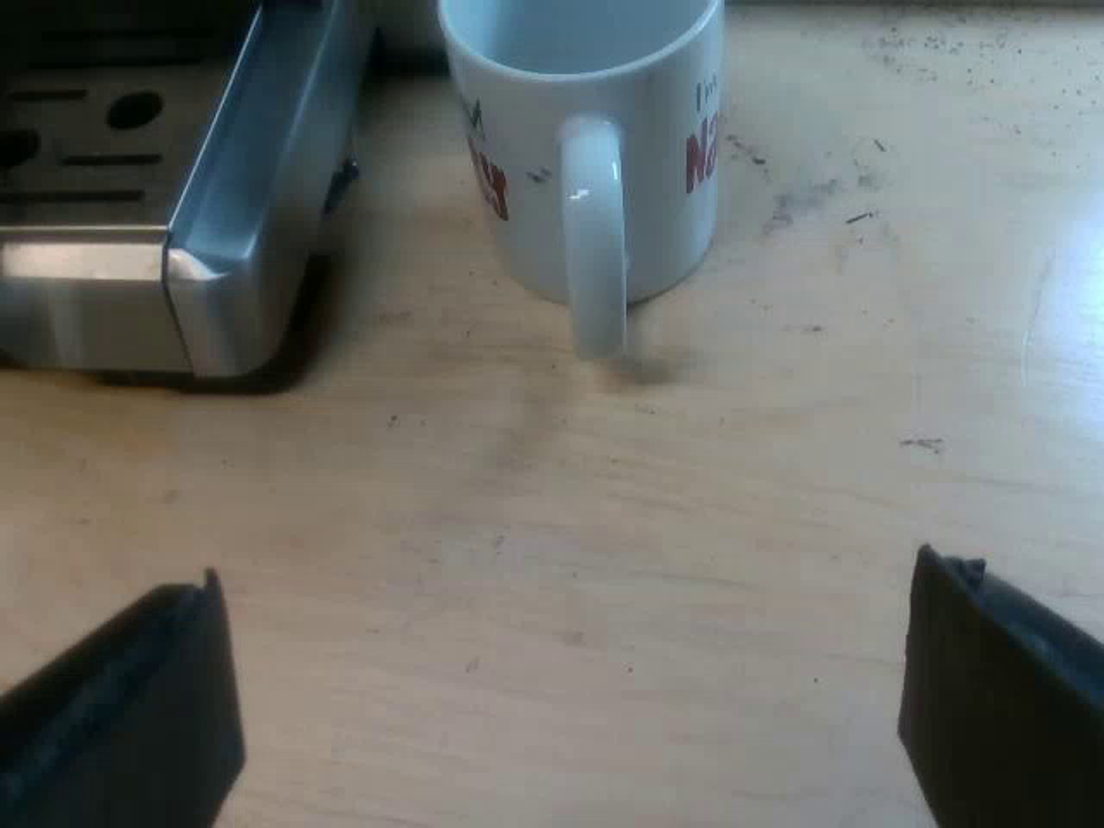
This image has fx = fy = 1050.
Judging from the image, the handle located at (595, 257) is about 2.7 inches long.
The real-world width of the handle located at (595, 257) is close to 0.6 inches.
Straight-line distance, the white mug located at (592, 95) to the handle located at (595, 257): 1.7 inches.
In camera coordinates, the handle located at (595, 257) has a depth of 11.3 inches.
